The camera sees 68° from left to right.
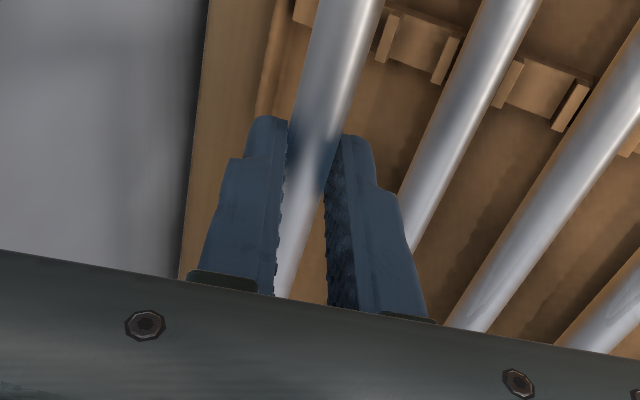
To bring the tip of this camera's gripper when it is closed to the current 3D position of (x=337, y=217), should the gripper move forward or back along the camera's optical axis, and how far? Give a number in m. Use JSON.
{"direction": "back", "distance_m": 0.029}

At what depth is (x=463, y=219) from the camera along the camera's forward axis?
205mm

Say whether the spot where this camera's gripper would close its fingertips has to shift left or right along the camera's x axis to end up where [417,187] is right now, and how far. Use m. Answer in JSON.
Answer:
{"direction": "right", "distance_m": 0.040}

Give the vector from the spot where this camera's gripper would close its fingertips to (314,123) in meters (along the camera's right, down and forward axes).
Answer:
(0.003, -0.006, -0.020)

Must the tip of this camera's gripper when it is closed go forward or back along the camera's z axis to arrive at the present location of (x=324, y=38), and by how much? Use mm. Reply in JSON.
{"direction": "back", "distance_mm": 33}

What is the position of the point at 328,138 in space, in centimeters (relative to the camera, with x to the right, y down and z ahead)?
(0.2, -1.8, 13.5)

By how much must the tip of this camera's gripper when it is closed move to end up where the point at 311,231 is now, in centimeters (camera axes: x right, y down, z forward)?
(0.0, 3.1, 8.6)

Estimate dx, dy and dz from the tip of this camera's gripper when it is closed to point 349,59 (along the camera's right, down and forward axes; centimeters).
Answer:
(1.2, -2.1, -3.1)

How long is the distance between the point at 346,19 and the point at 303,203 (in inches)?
2.28

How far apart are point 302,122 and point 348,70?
0.020 metres

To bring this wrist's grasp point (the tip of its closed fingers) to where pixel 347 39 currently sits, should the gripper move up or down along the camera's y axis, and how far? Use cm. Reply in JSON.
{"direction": "up", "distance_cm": 2.5}

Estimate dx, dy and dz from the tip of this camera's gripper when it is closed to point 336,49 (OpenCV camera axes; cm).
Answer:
(0.8, -2.3, -3.3)

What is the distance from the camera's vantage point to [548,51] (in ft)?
0.531

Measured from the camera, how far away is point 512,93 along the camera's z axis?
16.1 cm

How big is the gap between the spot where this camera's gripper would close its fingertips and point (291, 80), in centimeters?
6.1

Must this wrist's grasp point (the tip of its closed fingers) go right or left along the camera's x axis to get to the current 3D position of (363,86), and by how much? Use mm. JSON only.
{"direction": "right", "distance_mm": 22}

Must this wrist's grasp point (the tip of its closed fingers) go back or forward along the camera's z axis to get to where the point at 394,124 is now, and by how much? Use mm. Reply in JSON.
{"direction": "forward", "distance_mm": 43}

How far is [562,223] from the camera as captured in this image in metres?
0.163

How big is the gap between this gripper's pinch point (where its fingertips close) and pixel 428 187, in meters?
0.049
